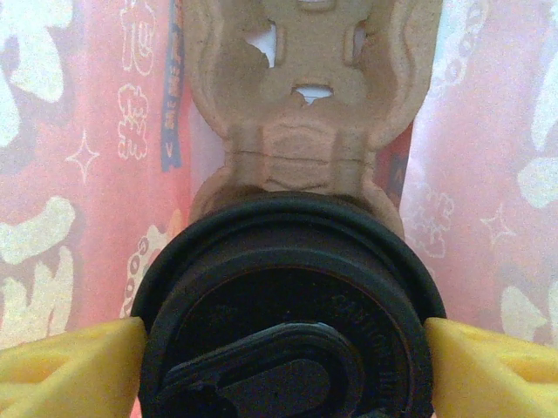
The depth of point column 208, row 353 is 7.7 cm.
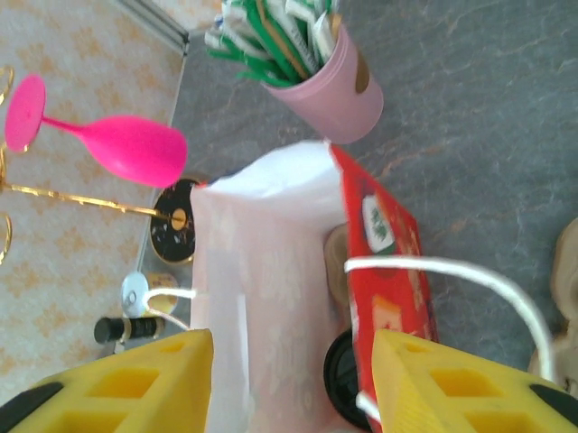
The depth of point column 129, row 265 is 75.0 cm.
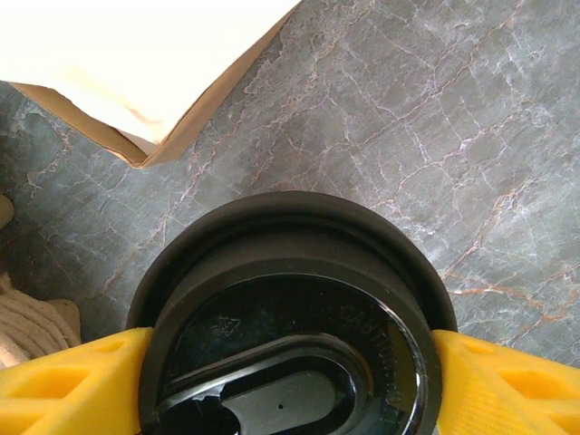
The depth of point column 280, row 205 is 8.5 cm.
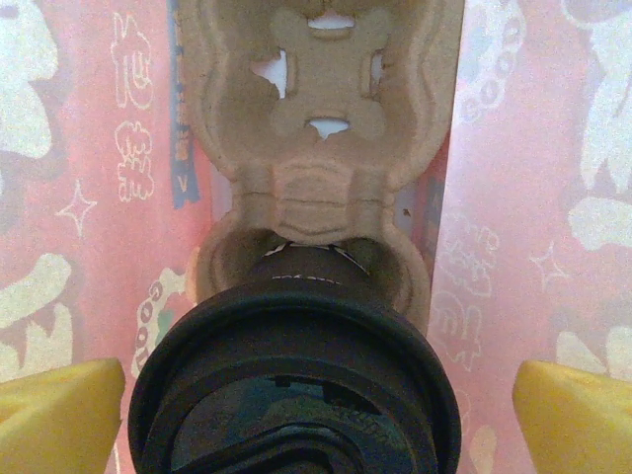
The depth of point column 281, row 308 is 8.4 cm.
